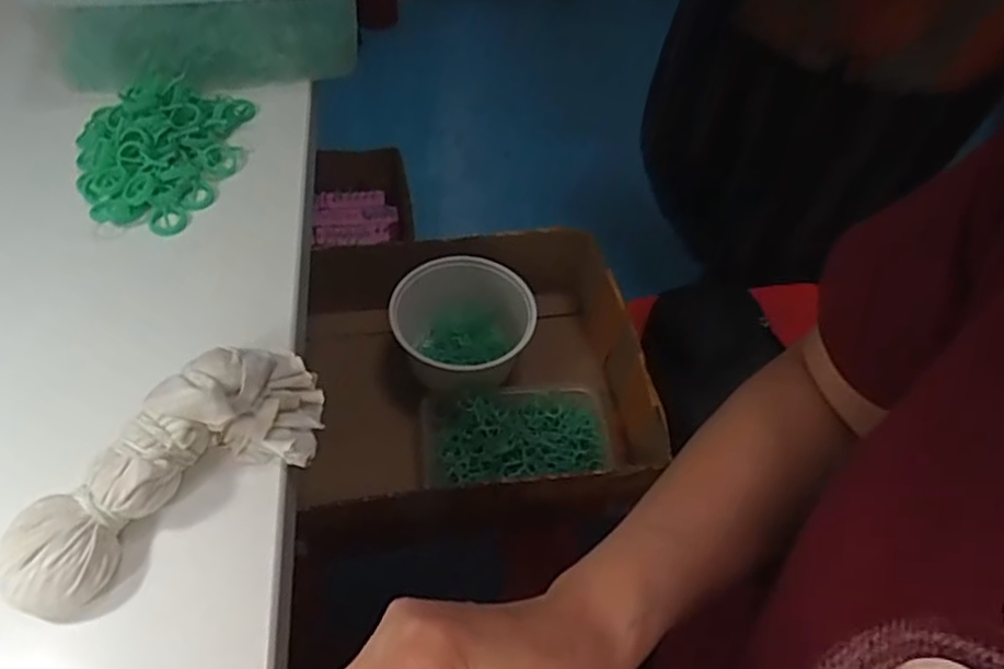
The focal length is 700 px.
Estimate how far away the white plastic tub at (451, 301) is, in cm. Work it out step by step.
Endpoints: (388, 319), (538, 319)
True size ≈ 14.8 cm
Apparent size = 538 − 388 = 150 px
Depth = focal length × true size ÷ apparent size = 700 × 14.8 ÷ 150 = 69.1 cm
